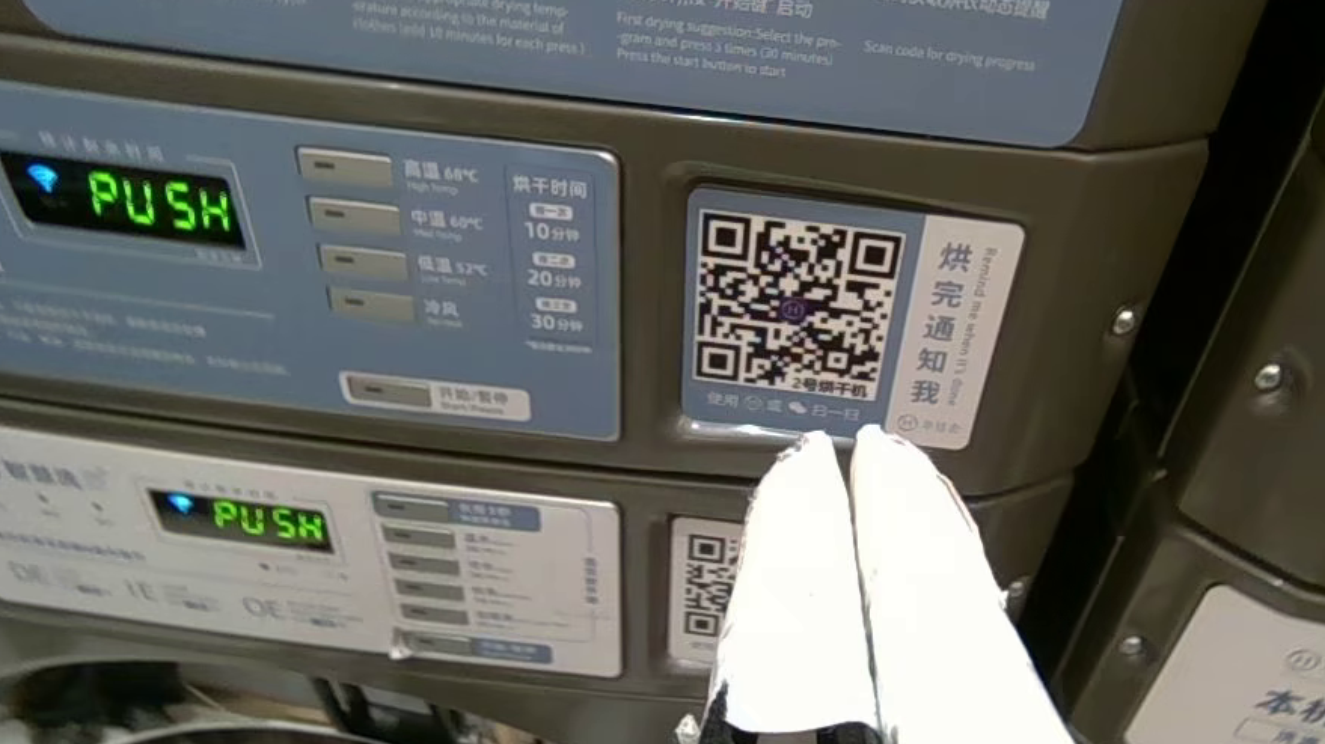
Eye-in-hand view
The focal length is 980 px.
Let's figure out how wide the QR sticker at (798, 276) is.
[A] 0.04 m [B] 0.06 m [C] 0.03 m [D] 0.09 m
[B] 0.06 m
